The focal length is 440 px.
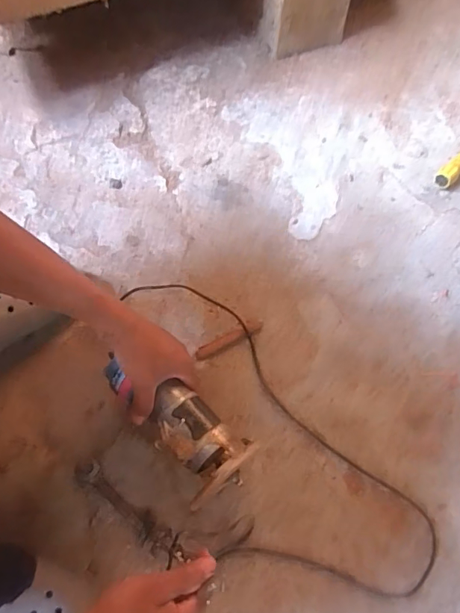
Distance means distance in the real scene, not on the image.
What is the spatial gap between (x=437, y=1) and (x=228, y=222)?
2.286 ft

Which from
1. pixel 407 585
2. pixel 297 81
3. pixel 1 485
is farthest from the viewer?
pixel 297 81

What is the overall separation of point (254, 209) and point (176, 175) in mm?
150

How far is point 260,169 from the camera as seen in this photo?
786 mm

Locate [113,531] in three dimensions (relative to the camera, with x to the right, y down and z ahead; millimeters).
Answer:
(-144, 281, 526)

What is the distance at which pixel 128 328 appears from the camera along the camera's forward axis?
0.490m

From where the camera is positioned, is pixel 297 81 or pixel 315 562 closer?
pixel 315 562

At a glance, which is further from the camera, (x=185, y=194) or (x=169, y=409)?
(x=185, y=194)

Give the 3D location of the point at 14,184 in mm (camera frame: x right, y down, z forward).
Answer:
(-352, -194, 770)

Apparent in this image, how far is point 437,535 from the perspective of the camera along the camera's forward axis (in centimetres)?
51.7

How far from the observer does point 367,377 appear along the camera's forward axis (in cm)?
61.3

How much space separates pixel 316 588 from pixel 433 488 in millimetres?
198

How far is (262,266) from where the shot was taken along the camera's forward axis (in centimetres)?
70.0

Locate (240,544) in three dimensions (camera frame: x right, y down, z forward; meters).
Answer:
(0.012, 0.297, 0.515)

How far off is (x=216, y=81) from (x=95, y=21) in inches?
10.23

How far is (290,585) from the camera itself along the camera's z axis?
0.495 m

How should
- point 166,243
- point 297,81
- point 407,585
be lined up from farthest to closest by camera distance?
point 297,81, point 166,243, point 407,585

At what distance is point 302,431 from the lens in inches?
22.91

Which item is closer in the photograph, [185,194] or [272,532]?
[272,532]

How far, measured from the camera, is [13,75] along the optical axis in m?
0.888

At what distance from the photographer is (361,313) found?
0.658 m

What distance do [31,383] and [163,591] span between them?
0.353 meters

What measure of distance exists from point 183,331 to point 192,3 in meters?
0.681
